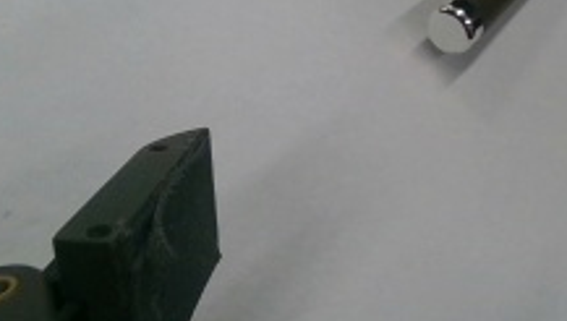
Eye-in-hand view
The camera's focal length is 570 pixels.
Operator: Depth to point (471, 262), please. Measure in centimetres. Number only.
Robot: 17.3
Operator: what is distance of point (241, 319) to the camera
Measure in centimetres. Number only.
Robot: 14.8
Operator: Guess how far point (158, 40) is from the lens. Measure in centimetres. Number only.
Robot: 18.4
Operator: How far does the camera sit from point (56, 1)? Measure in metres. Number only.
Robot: 0.182
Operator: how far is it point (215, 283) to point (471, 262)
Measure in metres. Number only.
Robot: 0.080
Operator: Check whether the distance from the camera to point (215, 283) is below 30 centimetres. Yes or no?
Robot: yes
